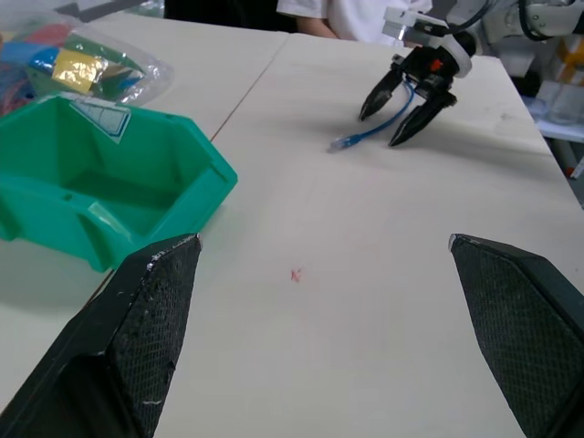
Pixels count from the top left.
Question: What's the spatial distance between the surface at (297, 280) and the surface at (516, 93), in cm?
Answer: 50.1 cm.

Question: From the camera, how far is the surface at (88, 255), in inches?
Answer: 9.3 in.

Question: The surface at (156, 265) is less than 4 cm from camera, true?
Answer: No.

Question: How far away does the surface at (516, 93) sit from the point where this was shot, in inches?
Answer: 21.3 in.

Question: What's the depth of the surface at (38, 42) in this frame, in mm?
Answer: 384 mm.

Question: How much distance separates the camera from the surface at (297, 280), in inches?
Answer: 10.1 in.

